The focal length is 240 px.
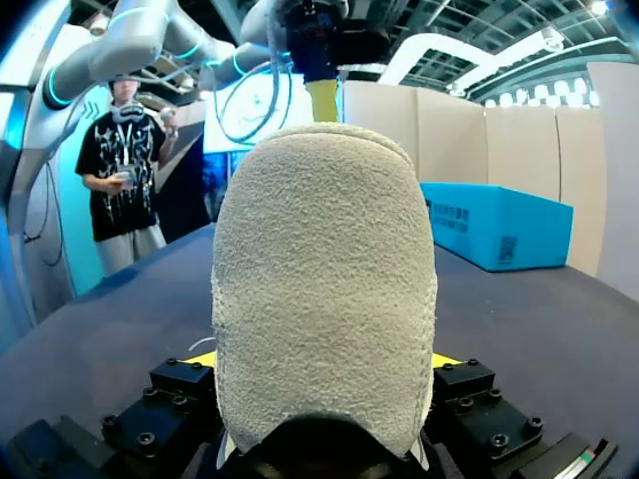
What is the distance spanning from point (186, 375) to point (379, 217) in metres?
0.085

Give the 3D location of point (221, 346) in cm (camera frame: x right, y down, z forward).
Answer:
(-3.0, 3.2, 6.3)

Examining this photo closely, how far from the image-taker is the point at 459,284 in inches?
11.18

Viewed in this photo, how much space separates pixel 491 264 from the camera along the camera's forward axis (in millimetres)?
324

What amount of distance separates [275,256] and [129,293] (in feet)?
1.007

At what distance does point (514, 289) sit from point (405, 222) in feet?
1.053

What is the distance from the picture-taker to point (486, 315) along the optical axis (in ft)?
0.653

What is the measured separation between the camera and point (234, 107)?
5.162 feet

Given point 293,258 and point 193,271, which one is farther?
point 193,271

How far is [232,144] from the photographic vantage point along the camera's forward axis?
5.395 ft

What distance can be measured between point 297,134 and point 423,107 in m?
2.247

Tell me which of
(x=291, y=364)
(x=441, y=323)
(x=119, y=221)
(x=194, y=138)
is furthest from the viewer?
(x=194, y=138)

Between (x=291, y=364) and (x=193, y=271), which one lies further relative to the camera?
(x=193, y=271)

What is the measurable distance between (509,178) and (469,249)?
203.0 centimetres

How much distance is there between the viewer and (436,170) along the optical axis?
1889mm

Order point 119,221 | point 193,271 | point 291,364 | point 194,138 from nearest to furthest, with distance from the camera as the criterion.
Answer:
point 291,364 → point 193,271 → point 119,221 → point 194,138

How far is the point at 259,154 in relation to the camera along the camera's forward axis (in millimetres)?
73

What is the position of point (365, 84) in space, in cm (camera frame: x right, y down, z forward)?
(38.4, -135.6, 175.6)

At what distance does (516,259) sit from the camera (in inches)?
12.69

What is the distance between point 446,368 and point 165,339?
0.681 ft

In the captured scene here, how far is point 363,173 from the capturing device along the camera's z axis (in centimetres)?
6.8

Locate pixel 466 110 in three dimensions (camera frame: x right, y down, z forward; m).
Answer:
(1.376, -1.268, 1.755)

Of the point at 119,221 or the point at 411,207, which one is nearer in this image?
the point at 411,207
